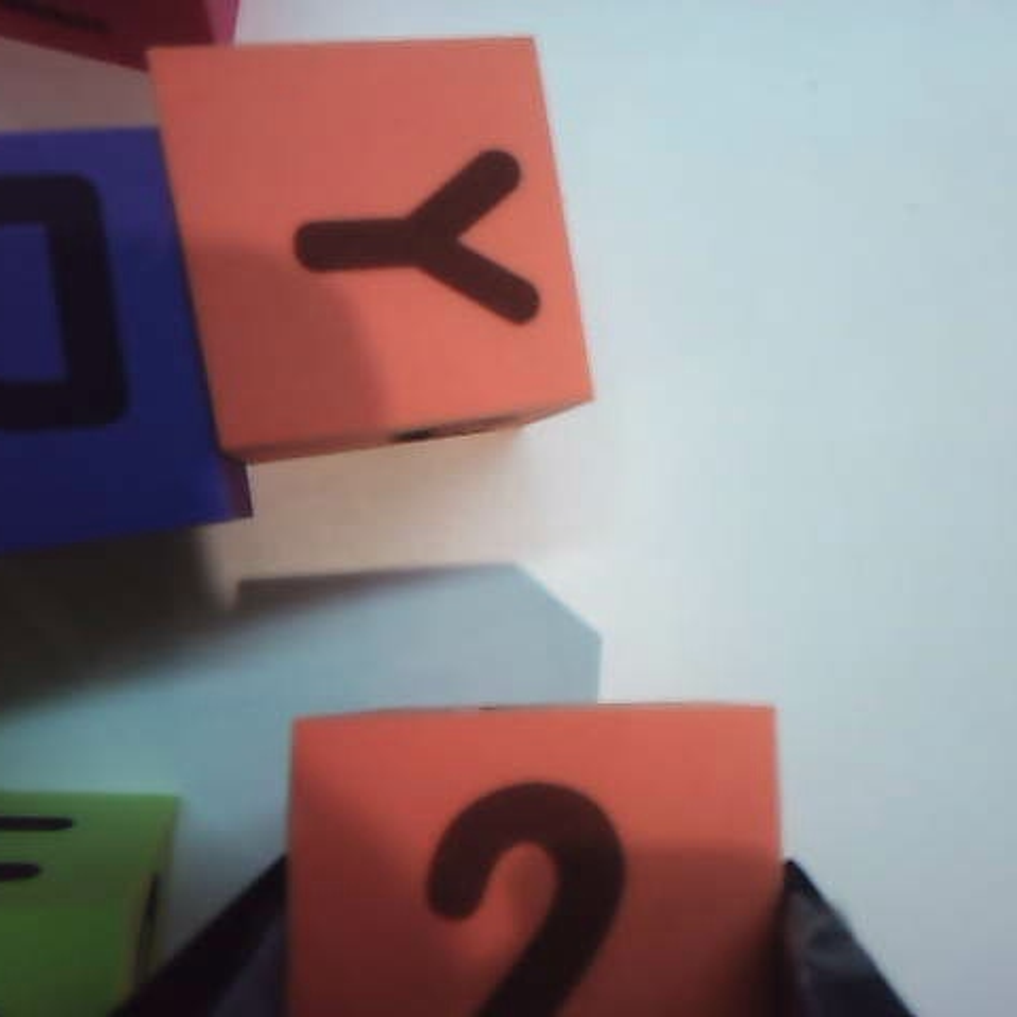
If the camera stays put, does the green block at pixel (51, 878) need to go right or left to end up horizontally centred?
right
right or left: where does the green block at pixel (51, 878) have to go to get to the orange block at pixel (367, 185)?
right
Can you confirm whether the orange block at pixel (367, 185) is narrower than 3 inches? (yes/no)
yes
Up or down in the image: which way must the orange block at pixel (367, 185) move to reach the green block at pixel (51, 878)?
down
